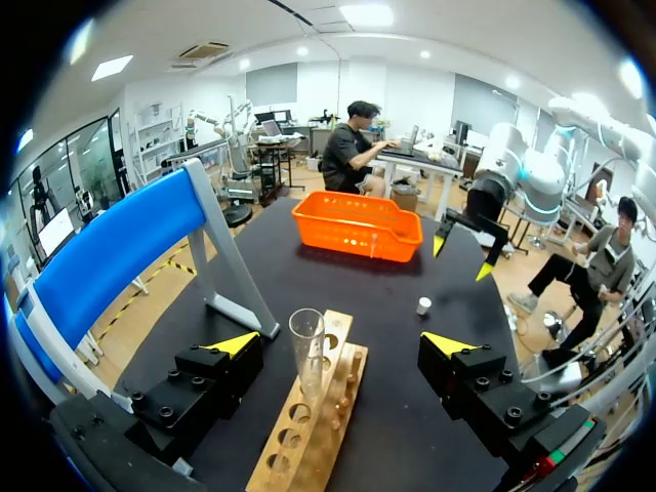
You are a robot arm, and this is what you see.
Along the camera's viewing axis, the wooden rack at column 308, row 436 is 15cm out.
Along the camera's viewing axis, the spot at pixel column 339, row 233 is 47cm out.
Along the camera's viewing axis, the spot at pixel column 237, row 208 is 159cm out.
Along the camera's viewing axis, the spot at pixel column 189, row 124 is 179cm out.
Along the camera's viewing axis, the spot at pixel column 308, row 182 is 307cm out.
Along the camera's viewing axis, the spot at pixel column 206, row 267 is 30cm out.
